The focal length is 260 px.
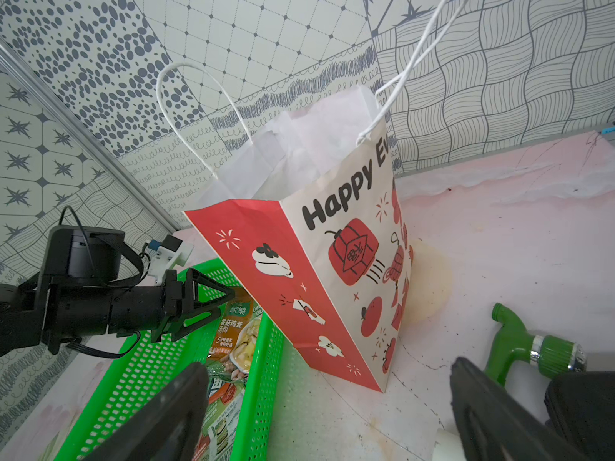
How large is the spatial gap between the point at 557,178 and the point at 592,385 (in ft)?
1.10

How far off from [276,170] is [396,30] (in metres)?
0.33

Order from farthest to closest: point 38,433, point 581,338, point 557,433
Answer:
point 38,433
point 581,338
point 557,433

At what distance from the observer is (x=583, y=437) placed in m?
0.17

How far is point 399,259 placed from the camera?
10.73 inches

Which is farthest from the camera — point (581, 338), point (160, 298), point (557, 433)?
point (160, 298)

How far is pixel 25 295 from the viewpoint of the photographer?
0.31 meters

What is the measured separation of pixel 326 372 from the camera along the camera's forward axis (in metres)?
0.35

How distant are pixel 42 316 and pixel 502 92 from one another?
0.73 m

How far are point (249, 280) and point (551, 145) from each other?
0.57 m

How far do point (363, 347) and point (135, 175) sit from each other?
876 millimetres

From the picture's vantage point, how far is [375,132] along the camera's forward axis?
189mm

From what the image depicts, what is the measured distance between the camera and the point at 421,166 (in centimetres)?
58.1

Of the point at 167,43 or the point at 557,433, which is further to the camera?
the point at 167,43

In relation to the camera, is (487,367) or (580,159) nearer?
(487,367)

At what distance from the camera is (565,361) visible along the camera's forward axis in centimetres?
21.7

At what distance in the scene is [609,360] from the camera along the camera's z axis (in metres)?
0.23

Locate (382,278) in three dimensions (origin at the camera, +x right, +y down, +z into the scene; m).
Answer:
(0.073, 0.043, 0.245)

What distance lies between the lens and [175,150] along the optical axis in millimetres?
736

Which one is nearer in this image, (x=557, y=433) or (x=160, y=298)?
(x=557, y=433)

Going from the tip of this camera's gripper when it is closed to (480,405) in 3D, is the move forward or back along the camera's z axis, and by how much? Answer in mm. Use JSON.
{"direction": "back", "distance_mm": 21}

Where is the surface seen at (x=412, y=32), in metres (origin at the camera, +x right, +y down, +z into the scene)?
(0.183, -0.321, 0.428)

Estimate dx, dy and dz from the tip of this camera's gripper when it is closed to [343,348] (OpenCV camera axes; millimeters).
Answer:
(32, 67, 178)

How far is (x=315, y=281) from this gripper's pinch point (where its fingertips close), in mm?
107

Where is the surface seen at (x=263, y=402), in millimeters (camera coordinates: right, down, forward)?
(-48, 177, 293)

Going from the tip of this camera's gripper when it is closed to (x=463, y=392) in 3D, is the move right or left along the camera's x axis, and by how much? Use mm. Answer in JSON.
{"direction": "right", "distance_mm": 45}

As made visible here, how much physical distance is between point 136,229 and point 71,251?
0.62 metres
